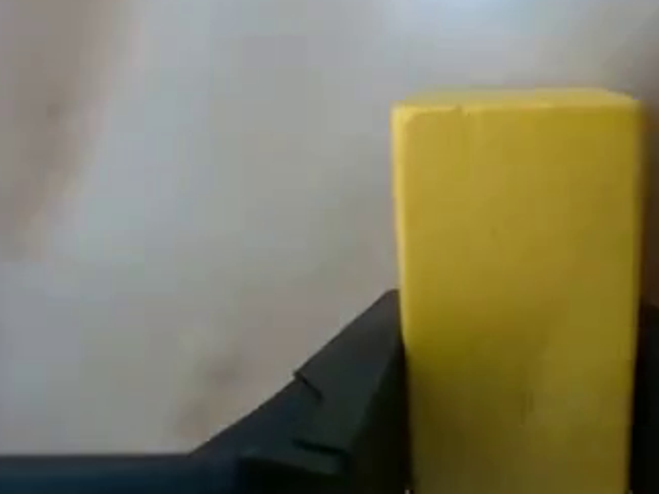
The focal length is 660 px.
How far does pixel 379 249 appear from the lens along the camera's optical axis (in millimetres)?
121

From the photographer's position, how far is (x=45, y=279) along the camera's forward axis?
6.20 inches

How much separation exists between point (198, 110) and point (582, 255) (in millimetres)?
80

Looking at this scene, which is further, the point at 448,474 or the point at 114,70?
the point at 114,70

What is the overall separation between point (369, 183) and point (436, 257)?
1.56 inches

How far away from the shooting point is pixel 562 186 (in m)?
0.074

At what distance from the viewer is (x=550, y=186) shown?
75mm

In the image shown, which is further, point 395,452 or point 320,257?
point 320,257

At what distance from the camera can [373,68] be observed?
0.111 metres

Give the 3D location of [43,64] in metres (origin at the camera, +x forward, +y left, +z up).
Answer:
(0.139, 0.056, 0.036)

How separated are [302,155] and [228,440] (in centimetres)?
6.6

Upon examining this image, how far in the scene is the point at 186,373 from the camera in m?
0.149

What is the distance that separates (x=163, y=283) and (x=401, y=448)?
74 millimetres

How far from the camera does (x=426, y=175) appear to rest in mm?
78

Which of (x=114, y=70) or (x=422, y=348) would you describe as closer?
(x=422, y=348)

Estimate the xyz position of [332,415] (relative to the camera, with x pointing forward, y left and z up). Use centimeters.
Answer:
(6.8, -0.1, -1.7)

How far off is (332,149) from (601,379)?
0.203 feet

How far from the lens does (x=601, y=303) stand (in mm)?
77

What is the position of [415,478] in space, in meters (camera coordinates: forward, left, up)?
(0.090, -0.012, -0.031)

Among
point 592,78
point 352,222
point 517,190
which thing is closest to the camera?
point 517,190

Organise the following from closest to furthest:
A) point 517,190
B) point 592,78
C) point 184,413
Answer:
1. point 517,190
2. point 592,78
3. point 184,413

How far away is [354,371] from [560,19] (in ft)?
0.203

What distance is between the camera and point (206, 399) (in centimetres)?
14.9
